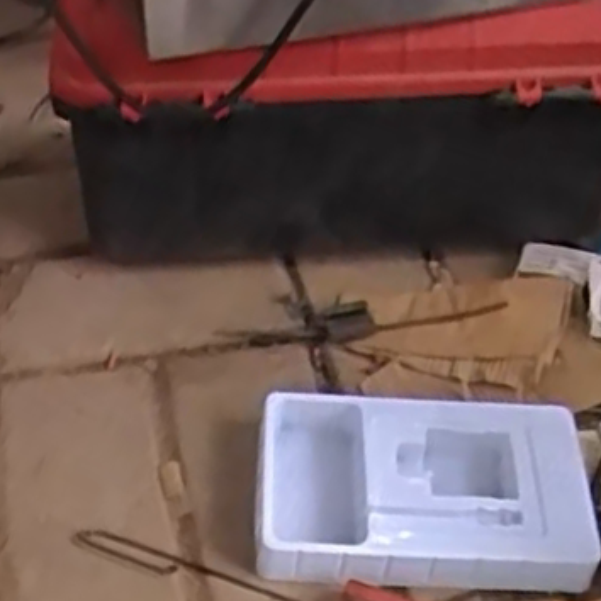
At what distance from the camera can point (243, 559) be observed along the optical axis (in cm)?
56.0

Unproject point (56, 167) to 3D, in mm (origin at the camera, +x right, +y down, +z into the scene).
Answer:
(-181, -99, 782)

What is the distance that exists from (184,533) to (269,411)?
81 millimetres

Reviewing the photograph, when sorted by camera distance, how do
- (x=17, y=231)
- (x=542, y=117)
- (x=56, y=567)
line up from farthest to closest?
(x=17, y=231)
(x=542, y=117)
(x=56, y=567)

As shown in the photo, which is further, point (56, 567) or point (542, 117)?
point (542, 117)

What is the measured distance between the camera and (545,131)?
0.641m

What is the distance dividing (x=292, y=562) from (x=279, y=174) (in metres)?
0.241

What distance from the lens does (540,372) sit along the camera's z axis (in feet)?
2.096

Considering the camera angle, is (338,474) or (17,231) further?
(17,231)

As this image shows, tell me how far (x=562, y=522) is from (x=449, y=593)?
70 millimetres

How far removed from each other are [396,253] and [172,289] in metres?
0.151

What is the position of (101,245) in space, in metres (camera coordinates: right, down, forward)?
(-0.129, -0.036, 0.681)

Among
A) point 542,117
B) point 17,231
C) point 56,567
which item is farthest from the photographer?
point 17,231

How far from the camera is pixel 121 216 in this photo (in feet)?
2.187

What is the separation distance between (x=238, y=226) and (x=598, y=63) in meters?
0.241

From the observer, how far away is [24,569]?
54.5cm

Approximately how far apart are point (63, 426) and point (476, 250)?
29.7cm

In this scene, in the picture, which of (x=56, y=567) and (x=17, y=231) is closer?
(x=56, y=567)

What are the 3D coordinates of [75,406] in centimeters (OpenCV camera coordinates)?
(-13.3, 6.3, 62.2)

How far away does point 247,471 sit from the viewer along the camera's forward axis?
0.593m

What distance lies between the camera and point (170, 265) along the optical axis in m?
0.692

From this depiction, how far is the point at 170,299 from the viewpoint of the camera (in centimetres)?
68.0

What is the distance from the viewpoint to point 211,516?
0.577 meters
